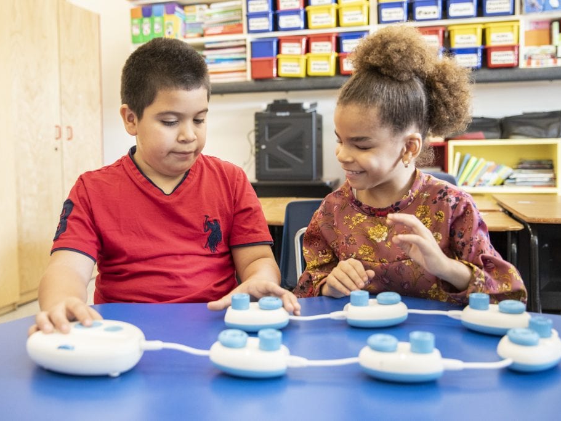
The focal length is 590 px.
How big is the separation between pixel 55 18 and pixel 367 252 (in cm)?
362

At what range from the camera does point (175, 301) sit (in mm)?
1296

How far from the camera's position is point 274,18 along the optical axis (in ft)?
14.6

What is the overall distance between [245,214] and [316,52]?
3.16 metres

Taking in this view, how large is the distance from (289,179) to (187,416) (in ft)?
12.0

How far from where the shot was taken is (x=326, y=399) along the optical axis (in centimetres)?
64

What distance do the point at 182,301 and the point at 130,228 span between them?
8.3 inches

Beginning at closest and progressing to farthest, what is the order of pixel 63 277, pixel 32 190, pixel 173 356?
pixel 173 356 → pixel 63 277 → pixel 32 190

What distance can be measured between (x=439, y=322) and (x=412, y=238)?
137 millimetres

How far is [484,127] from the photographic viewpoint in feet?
13.3

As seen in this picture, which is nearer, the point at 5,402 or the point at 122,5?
the point at 5,402

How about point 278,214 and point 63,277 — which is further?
point 278,214

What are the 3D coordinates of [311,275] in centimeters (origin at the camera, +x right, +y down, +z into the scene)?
(7, 15, 133)

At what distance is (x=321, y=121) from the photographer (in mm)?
4573

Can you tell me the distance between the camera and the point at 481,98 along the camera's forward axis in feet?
14.4

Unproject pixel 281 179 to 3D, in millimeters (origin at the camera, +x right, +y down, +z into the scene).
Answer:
(9, -225, 4246)

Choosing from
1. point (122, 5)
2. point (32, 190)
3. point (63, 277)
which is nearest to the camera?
point (63, 277)

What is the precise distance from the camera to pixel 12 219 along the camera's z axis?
3.69m

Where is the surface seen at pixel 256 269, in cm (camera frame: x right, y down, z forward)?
(-6, 13, 137)

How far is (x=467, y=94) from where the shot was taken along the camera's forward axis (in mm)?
1356

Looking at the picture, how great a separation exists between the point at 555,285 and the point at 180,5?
3.40 meters

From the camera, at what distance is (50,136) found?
4.07 meters
